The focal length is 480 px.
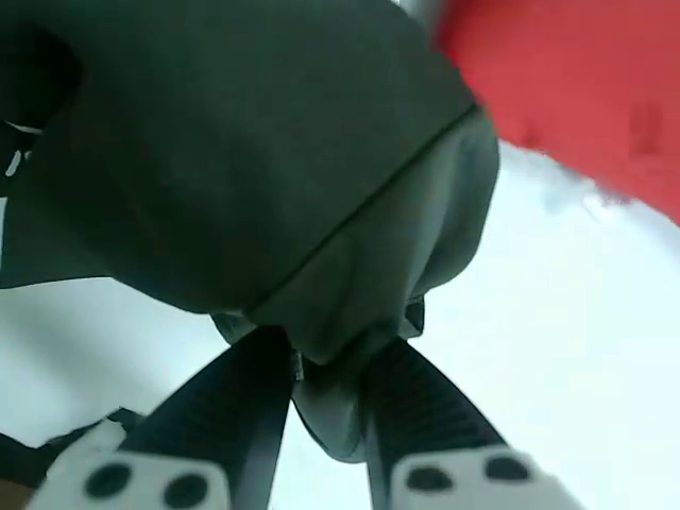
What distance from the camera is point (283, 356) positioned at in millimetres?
113

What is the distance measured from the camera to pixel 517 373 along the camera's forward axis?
0.725 ft

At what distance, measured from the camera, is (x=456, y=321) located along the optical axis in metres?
0.21

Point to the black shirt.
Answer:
[235,159]

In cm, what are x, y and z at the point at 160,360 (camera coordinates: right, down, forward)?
(-9.3, 5.1, 23.4)

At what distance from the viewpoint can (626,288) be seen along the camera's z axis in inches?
7.70

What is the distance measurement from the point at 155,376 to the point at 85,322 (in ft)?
0.14

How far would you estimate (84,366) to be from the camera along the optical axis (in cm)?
24.0

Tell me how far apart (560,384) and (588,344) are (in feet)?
0.08

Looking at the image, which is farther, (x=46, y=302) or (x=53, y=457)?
(x=53, y=457)

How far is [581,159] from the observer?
0.483ft

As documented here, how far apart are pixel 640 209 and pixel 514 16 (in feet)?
0.31

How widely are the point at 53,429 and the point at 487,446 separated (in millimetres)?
268

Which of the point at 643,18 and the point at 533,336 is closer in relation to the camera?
the point at 643,18

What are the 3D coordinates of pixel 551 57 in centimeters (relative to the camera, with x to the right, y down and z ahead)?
(5.5, -5.4, 13.2)

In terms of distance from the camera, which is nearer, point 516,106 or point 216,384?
point 216,384

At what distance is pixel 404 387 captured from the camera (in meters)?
0.10

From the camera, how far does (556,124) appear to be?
0.14m
